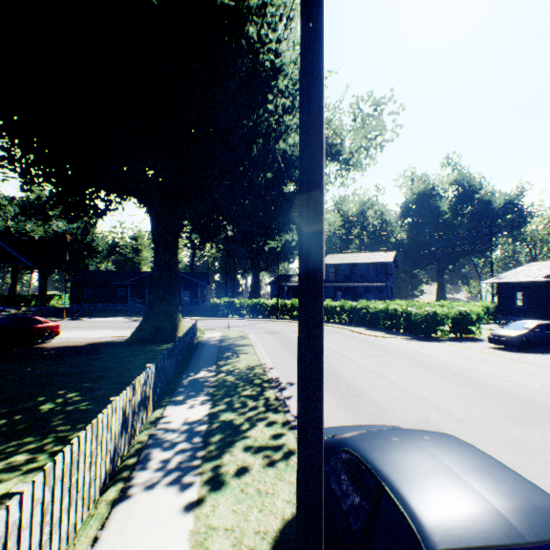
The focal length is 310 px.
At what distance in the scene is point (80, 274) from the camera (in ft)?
166

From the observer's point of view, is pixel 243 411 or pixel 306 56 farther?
pixel 243 411

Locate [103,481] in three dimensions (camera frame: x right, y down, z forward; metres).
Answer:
(-2.69, 3.25, 4.81)

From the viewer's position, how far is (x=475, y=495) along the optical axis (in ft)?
7.84

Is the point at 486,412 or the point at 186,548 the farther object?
the point at 486,412

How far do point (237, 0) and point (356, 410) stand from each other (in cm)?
1532

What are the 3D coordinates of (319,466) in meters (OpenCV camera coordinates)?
(0.34, 1.47, 2.35)

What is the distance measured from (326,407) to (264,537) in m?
4.98

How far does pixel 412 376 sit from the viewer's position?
38.5 feet

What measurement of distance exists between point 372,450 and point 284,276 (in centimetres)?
5547

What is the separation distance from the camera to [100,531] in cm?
394

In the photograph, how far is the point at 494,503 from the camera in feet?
7.57

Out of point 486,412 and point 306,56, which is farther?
point 486,412

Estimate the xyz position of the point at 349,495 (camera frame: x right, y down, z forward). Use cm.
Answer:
(72, 211, 292)

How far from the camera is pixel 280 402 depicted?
860 centimetres

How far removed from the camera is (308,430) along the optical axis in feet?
7.69

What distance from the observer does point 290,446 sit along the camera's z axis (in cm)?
615

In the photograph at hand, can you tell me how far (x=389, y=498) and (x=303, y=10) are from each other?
4.10 m

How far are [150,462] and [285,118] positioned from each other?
15554 mm

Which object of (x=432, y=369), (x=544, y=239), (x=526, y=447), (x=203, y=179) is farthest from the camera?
(x=544, y=239)

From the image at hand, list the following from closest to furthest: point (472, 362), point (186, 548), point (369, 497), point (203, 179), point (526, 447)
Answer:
1. point (369, 497)
2. point (186, 548)
3. point (526, 447)
4. point (472, 362)
5. point (203, 179)

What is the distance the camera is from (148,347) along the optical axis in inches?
688

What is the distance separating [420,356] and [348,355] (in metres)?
3.66
